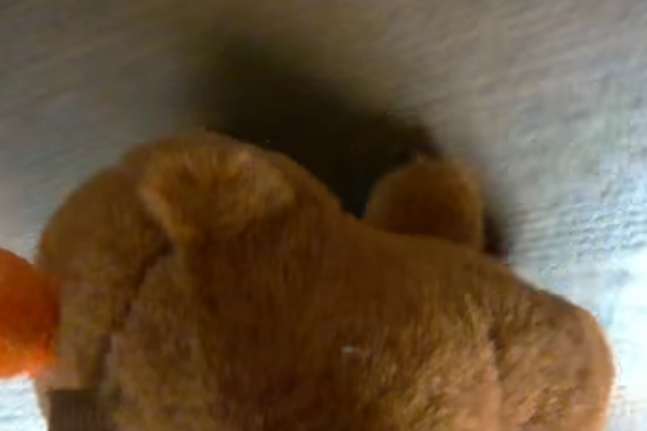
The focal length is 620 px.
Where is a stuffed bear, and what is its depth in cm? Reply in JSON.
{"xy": [327, 397], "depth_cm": 7.2}
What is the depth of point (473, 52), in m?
0.12
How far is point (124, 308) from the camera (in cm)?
8.1
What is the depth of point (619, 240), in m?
0.14
